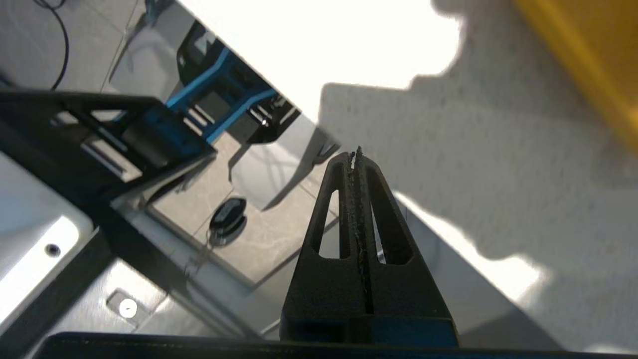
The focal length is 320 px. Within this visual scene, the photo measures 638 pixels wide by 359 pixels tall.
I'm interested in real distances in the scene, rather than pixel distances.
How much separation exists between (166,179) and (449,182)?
0.41 metres

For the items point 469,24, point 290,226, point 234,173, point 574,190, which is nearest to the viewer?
point 469,24

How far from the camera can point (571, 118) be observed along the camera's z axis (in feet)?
0.44

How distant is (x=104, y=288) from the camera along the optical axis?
0.23m

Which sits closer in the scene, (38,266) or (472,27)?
(472,27)

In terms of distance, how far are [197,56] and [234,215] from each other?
20.66 inches

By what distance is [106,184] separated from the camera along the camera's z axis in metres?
0.35

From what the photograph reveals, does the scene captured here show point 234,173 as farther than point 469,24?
Yes

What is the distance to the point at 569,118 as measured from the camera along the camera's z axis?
13.4cm

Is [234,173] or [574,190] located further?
[234,173]

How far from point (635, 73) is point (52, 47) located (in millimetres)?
1371

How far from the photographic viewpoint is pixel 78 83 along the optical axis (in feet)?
3.48

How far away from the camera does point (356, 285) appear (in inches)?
3.10

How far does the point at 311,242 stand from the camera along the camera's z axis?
90 mm

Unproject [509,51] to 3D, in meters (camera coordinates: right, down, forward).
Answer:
(0.077, -0.052, 0.127)

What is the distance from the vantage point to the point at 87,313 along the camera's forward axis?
0.23m

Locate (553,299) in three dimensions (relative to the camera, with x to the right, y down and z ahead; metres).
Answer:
(0.136, 0.069, 0.184)

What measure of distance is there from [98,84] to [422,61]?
1216 millimetres

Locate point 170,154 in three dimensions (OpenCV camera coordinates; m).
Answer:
(-0.281, -0.050, 0.601)

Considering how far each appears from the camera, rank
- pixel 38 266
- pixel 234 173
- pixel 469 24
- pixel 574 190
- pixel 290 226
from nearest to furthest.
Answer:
pixel 469 24 < pixel 574 190 < pixel 38 266 < pixel 234 173 < pixel 290 226

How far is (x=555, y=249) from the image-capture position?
0.17 m

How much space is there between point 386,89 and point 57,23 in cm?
124.3

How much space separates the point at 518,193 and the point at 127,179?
15.84 inches
